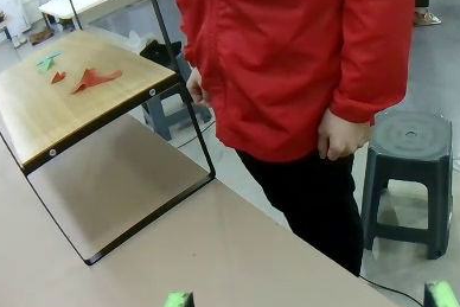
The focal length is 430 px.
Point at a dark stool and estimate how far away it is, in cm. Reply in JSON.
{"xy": [411, 147], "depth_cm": 127.3}
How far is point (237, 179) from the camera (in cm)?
189.8
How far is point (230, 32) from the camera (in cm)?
57.8
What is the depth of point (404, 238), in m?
1.400
